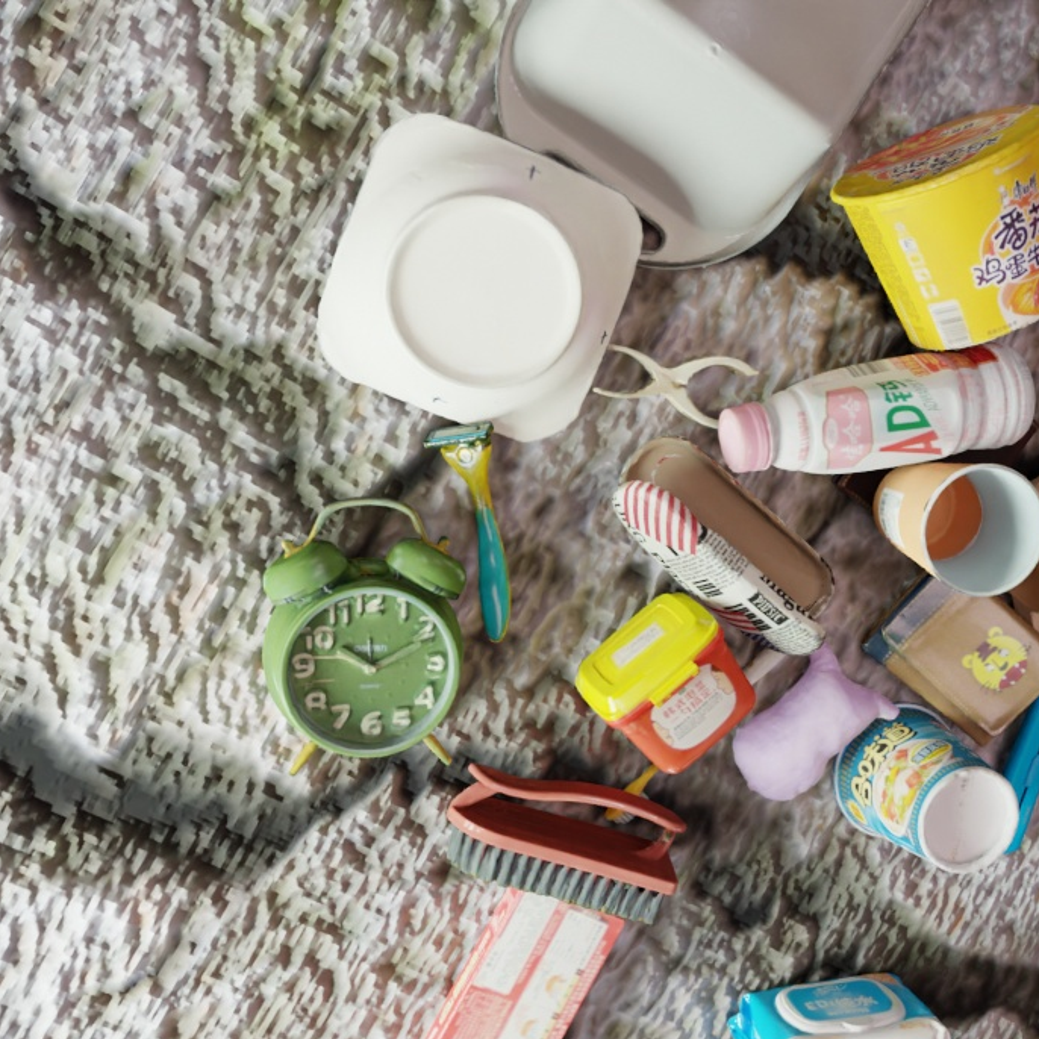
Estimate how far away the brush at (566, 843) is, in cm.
86.1
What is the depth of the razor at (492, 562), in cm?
83.6
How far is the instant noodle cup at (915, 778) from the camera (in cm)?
91.9
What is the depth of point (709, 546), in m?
0.820
